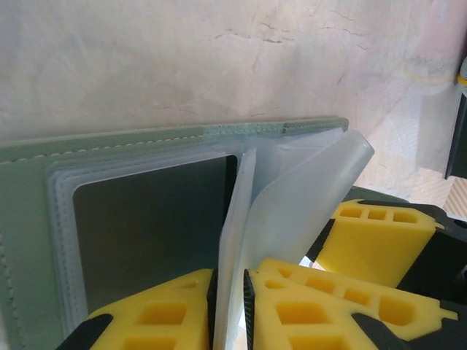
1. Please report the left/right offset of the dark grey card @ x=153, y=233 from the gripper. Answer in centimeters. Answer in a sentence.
Relative to the jaws, the side-to-side position of the dark grey card @ x=153, y=233 is 2.6 centimeters left.
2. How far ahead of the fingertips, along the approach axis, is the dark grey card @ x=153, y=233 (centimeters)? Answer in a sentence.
In the gripper's forward direction, the gap from the tips to the dark grey card @ x=153, y=233 measures 0.9 centimeters.
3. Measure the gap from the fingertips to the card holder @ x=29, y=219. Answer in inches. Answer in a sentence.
Measured at the fingertips, my distance to the card holder @ x=29, y=219 is 2.4 inches.
